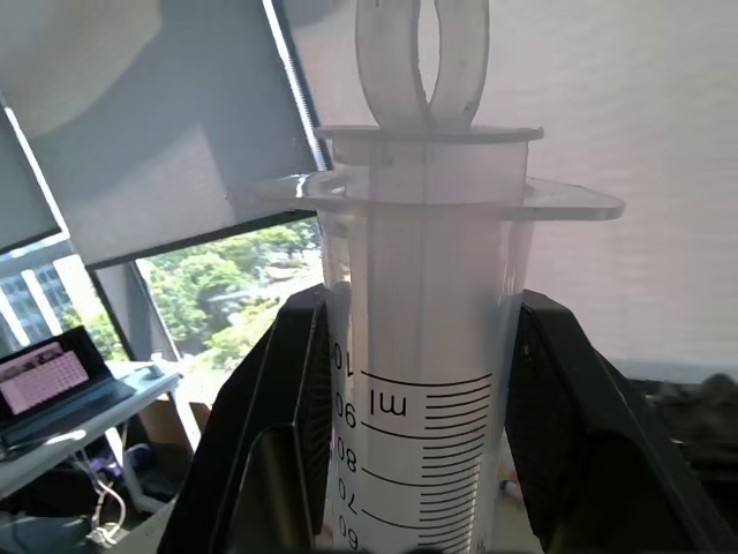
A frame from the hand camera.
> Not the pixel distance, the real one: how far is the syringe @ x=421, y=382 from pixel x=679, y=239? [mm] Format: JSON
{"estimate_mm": 705}
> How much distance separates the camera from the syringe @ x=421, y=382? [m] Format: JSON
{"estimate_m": 0.078}
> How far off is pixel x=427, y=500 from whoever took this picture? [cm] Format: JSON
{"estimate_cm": 8.7}
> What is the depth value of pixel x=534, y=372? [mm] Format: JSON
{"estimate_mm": 75}
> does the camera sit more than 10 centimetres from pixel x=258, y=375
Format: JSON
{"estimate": false}
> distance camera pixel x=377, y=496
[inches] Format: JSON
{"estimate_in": 3.5}
